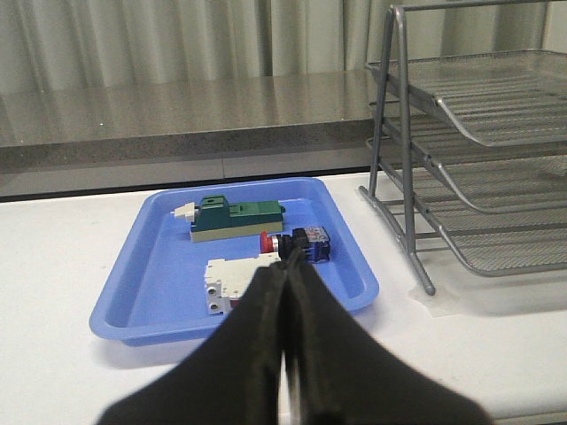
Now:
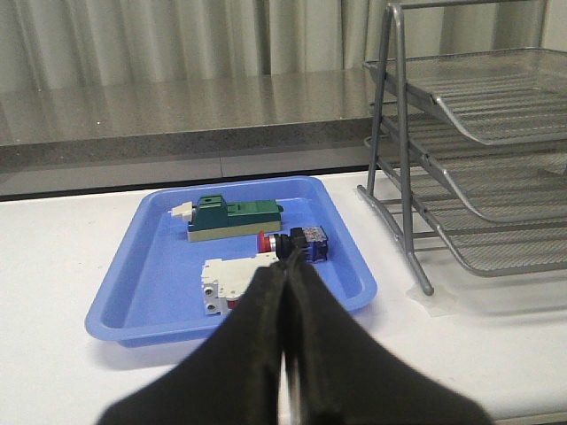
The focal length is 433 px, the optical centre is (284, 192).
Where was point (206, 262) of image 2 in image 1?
[209, 262]
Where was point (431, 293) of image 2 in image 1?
[432, 293]
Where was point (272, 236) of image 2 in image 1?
[274, 237]
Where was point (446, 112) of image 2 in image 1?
[447, 113]
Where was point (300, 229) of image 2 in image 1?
[302, 230]
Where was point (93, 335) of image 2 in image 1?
[97, 334]
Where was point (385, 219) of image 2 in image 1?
[387, 219]
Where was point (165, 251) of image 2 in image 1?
[168, 252]
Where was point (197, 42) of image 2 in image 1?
[199, 43]
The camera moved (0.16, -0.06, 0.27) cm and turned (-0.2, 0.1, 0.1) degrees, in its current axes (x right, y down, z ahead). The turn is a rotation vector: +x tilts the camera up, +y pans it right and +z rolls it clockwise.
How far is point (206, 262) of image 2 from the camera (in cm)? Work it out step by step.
Same point in image 1: (209, 262)
Lens distortion: small
Without the rotation = (209, 262) rotated by (0.2, -0.1, -0.1) degrees = (208, 261)
Shift in x = 208 - 206 = 2 px, too small to triangulate
Estimated depth ~ 43.5 cm
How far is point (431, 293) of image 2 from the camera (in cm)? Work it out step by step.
Same point in image 1: (432, 293)
Lens distortion: small
Without the rotation = (432, 293) rotated by (0.2, -0.1, -0.1) degrees = (431, 291)
Shift in y = 291 - 293 = -2 px, too small to triangulate
Estimated depth ~ 42.0 cm
